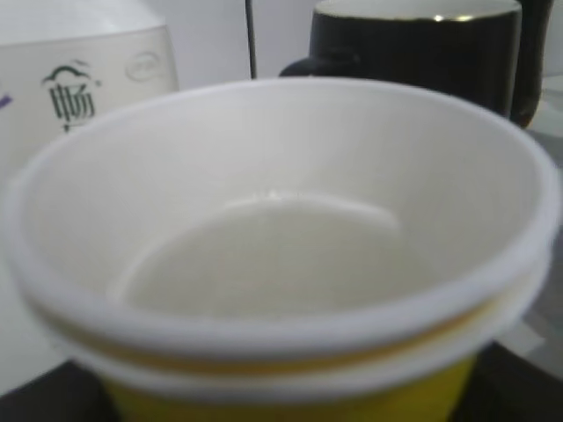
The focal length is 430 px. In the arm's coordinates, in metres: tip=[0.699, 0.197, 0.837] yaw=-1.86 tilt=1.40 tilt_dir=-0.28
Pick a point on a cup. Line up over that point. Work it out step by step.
Cup: at (454, 47)
Where the gripper would land: (291, 324)
Offset right in the picture ≈ 0.058 m
Offset up in the picture ≈ 0.068 m
Picture right, in the arm's axes = (cos(yaw), sin(yaw)) = (cos(-1.86), sin(-1.86)) = (-0.285, -0.958)
Picture up, in the arm's axes = (-sin(yaw), cos(yaw)) = (0.958, -0.285)
Move = offset right · picture right + offset up · picture up = 0.058 · (-0.285, -0.958) + 0.068 · (0.958, -0.285) = (0.049, -0.075) m
Target = tip + move = (0.699, 0.197) + (0.049, -0.075) = (0.748, 0.122) m
Length of the move = √(0.049² + (-0.075)²) = 0.090 m
Lined up before the move (within 0.02 m)? 0.090 ≥ 0.02, so no
